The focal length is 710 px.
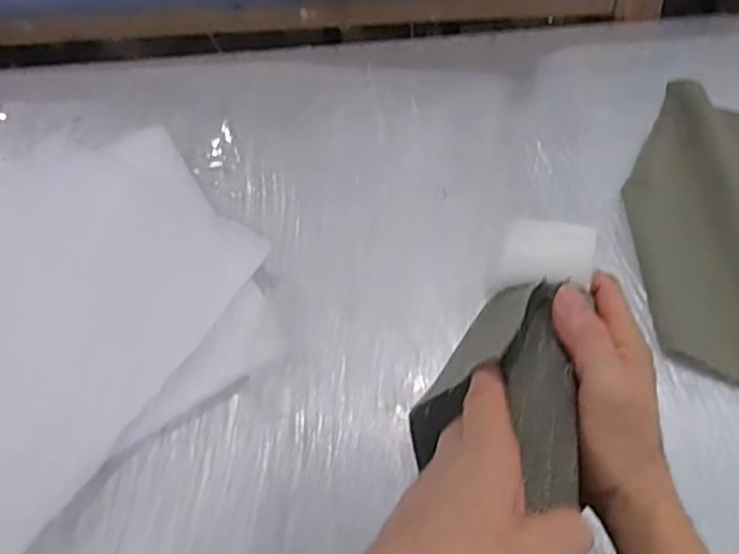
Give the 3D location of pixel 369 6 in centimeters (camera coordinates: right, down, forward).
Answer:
(0.1, -47.5, 121.3)

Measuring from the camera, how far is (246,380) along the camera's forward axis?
907mm

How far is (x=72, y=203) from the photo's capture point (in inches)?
44.25

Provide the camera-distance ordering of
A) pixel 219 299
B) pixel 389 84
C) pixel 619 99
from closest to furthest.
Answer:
1. pixel 219 299
2. pixel 619 99
3. pixel 389 84

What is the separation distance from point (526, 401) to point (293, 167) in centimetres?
80.0

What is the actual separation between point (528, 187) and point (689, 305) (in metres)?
0.292

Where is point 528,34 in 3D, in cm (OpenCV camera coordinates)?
(28.9, -44.2, 122.8)

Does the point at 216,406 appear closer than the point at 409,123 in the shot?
Yes

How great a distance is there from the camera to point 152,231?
1061 mm

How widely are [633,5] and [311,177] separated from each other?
2.120ft

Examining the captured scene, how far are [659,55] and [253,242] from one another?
0.742 m

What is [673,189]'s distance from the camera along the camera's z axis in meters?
0.893

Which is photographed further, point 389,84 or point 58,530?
point 389,84

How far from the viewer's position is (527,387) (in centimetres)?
38.8

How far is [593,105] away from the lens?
1092 millimetres

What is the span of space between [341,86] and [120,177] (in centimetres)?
37.7

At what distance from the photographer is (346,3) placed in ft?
4.002

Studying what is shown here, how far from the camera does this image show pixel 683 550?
36.2cm

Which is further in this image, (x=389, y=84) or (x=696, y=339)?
(x=389, y=84)

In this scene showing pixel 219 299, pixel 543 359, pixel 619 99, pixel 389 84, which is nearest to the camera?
pixel 543 359

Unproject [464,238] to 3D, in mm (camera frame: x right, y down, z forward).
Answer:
(138, -57, 1002)

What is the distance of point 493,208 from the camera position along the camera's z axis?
1.017 metres

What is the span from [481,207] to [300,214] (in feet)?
0.876
